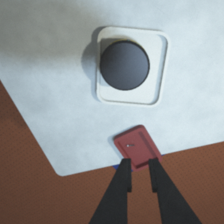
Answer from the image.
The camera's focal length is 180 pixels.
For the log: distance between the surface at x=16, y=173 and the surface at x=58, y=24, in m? approximately 1.497 m
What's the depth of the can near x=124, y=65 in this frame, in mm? approximately 293 mm
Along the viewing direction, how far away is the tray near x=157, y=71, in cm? approximately 32.6 cm
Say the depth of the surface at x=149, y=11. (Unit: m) approximately 0.287 m
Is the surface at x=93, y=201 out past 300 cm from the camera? no
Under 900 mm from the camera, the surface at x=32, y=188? no
